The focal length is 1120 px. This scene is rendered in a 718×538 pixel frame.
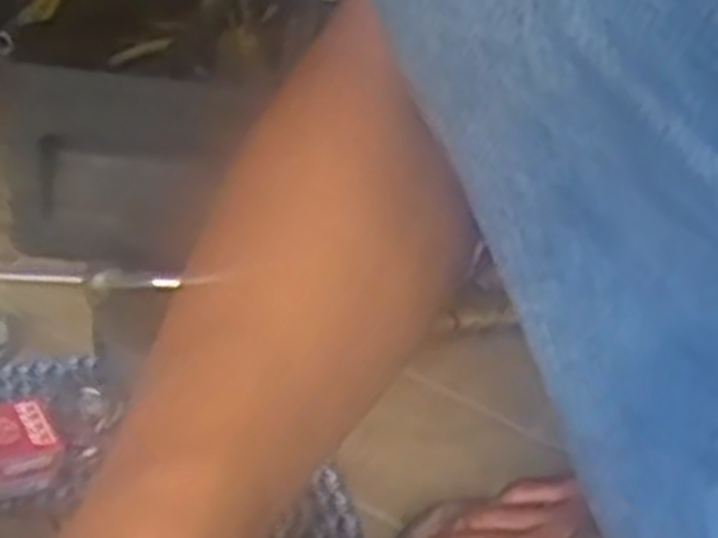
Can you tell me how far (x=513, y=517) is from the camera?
19.91 inches

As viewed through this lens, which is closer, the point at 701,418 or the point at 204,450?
the point at 204,450

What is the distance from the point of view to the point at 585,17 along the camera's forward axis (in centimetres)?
19.9

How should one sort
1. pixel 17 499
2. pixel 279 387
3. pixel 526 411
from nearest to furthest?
1. pixel 279 387
2. pixel 17 499
3. pixel 526 411

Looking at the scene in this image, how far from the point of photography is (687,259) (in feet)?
0.825

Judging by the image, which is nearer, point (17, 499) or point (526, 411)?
point (17, 499)

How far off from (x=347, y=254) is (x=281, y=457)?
0.255 ft

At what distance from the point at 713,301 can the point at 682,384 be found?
0.073 m

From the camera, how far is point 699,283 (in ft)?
0.846

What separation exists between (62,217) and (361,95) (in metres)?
0.311

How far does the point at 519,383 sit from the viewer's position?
0.599 m

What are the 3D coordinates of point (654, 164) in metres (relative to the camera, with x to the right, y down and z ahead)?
(0.056, -0.020, 0.221)

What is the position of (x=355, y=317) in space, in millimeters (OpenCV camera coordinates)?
(-1, 15, 344)

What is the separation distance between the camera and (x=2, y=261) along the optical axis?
0.662 metres

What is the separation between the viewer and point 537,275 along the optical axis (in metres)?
0.269

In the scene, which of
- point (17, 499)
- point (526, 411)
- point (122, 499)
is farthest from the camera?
point (526, 411)

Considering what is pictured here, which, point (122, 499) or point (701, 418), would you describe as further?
point (701, 418)

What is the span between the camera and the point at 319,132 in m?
0.367

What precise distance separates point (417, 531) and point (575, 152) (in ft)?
1.046

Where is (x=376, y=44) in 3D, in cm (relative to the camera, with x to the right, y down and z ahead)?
(0.6, -7.5, 37.7)

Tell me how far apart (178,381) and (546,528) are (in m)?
0.250

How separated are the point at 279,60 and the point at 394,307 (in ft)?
1.370

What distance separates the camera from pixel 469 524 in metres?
0.507
